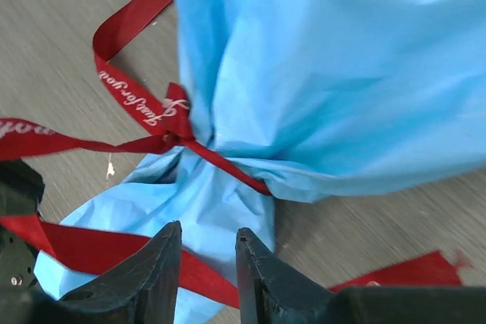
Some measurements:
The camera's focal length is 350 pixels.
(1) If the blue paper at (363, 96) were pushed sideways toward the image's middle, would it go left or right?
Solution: left
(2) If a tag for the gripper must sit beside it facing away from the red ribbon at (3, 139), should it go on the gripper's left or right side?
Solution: right
